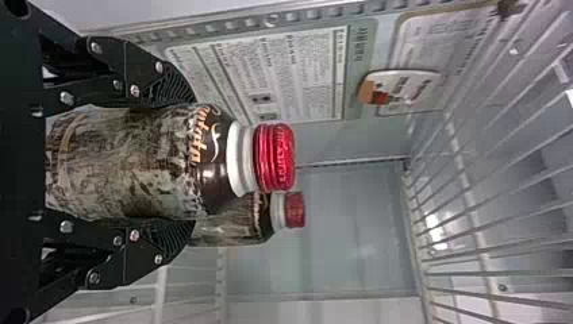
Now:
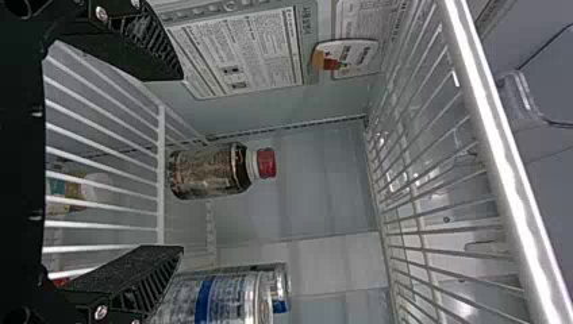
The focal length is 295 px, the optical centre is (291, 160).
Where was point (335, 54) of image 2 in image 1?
[388, 86]
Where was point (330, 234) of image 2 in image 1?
[359, 294]
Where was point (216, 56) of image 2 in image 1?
[247, 81]
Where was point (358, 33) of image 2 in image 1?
[420, 62]
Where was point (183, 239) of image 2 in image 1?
[186, 292]
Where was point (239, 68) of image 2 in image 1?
[271, 96]
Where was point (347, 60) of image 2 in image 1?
[401, 93]
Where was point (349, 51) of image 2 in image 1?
[405, 84]
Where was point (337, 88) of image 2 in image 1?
[380, 125]
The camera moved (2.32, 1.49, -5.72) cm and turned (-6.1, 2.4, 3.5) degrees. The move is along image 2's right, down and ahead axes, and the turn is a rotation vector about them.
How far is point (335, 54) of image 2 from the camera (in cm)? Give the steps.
Match in image 1: (388, 86)
Lens distortion: small
With the camera's turn undone = (388, 86) rotated by (6.1, -2.4, -3.5) degrees = (372, 47)
Shift in x = 372 - 335 = 37 px
Pixels from centre = 372 - 291 = 81 px
Depth = (focal length * move right - pixels from centre * move ahead) / shift = (295 * 2.32 - 81 * (-5.72)) / 37 = (684.4 - (-463.32)) / 37 = 1147.72 / 37 = 31.0 cm
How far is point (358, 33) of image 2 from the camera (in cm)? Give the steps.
Match in image 1: (420, 62)
Lens distortion: small
With the camera's turn undone = (420, 62) rotated by (6.1, -2.4, -3.5) degrees = (403, 20)
Shift in x = 403 - 358 = 45 px
Pixels from centre = 403 - 291 = 112 px
Depth = (focal length * move right - pixels from centre * move ahead) / shift = (295 * 2.32 - 112 * (-5.72)) / 45 = (684.4 - (-640.64)) / 45 = 1325.04 / 45 = 29.4 cm
